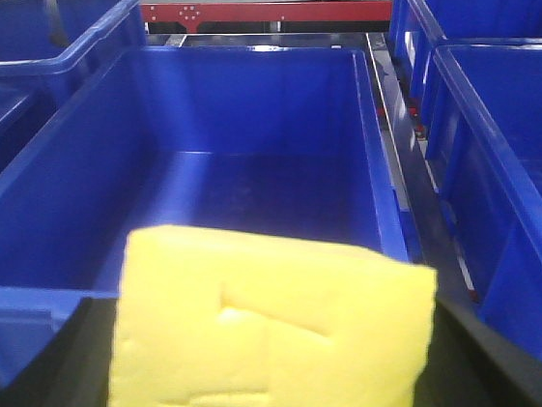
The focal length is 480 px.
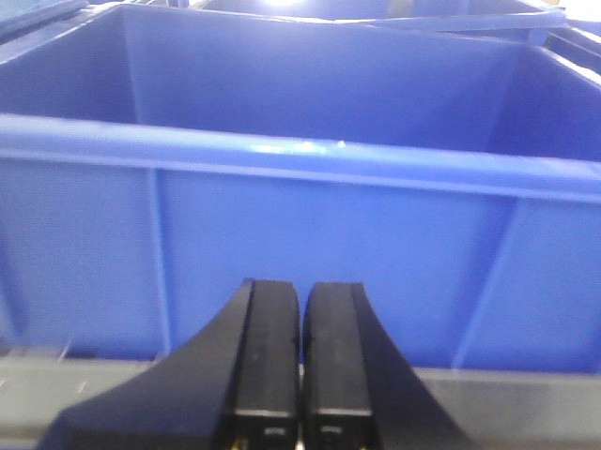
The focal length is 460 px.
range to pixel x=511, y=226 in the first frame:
0.41 m
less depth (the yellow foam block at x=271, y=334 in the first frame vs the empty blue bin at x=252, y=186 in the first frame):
The yellow foam block
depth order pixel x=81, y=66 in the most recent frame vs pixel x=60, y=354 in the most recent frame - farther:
Pixel x=81, y=66 in the most recent frame
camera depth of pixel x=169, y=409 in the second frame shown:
0.06 m
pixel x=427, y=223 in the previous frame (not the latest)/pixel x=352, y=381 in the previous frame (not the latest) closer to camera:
Pixel x=352, y=381 in the previous frame (not the latest)
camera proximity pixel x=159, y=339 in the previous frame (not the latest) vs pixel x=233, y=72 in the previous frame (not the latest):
Pixel x=159, y=339 in the previous frame (not the latest)
